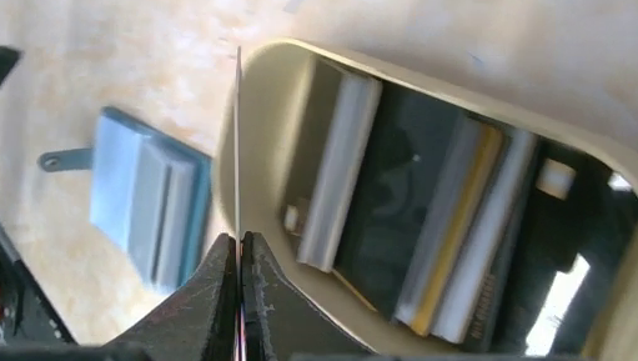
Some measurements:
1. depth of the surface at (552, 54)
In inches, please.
Depth: 8.0 in.
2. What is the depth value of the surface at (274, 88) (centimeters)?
It's about 25.9 cm away.
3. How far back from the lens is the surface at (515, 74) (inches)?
Estimated at 8.4 in.
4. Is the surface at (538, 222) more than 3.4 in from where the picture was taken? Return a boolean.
True
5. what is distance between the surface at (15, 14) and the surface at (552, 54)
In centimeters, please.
~59.5 cm
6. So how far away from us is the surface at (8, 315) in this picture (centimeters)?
Roughly 61.7 cm from the viewpoint.
